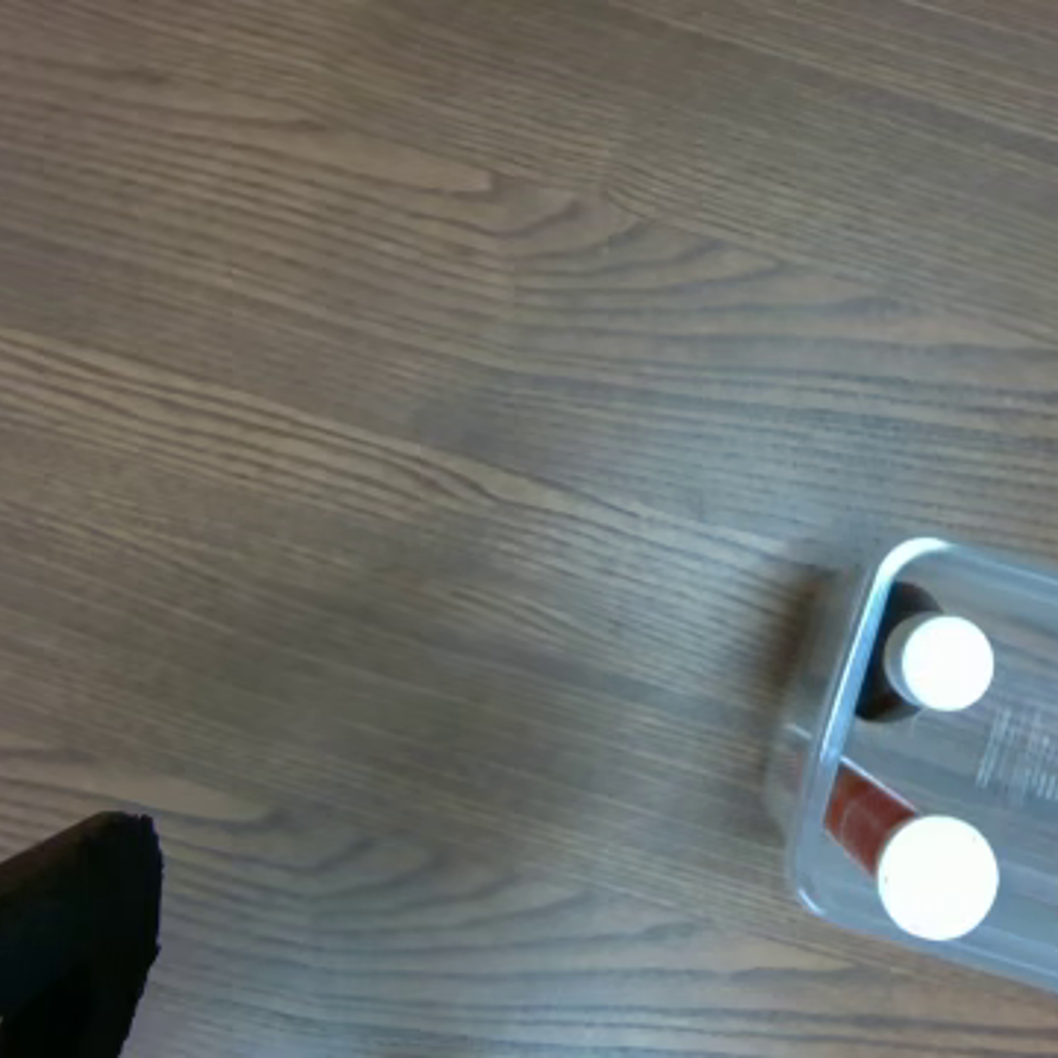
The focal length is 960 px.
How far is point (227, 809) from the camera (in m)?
0.391
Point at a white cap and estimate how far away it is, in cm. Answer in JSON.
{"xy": [938, 868], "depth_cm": 26.5}
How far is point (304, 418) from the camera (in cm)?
40.1
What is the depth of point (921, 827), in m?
0.267
